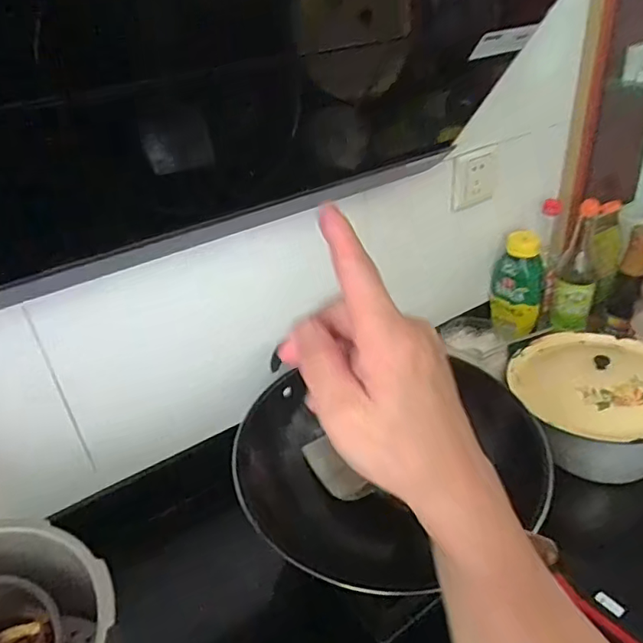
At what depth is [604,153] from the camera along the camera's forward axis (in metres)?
0.950

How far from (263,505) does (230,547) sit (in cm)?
15.3

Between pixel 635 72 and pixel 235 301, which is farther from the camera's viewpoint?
pixel 635 72

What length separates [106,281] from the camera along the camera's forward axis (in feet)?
2.372

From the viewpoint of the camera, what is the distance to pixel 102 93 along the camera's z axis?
77.9 centimetres

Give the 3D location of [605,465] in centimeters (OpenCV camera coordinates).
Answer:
(38.1, 19.4, 74.0)

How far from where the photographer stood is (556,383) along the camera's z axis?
787 mm

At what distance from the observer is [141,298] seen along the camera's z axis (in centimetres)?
74.2

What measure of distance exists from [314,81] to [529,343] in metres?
0.601

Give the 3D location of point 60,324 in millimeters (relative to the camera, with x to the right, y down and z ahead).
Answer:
(-338, 4, 713)

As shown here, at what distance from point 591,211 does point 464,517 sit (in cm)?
81.4

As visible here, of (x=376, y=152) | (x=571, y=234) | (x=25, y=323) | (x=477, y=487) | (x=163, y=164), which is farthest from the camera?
(x=376, y=152)

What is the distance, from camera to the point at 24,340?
0.702m

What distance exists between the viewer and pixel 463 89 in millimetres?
958

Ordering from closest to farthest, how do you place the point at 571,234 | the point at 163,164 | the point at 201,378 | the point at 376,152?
the point at 201,378
the point at 163,164
the point at 571,234
the point at 376,152

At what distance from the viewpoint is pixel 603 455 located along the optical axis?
732 mm

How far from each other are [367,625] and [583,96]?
33.08 inches

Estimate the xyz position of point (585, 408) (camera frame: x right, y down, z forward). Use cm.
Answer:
(36.0, 11.9, 75.2)

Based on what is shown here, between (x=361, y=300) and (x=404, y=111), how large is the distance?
2.839ft

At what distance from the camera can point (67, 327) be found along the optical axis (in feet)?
2.356

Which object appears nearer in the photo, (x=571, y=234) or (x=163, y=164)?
(x=163, y=164)

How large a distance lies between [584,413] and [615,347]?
147 mm

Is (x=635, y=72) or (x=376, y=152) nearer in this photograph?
(x=635, y=72)
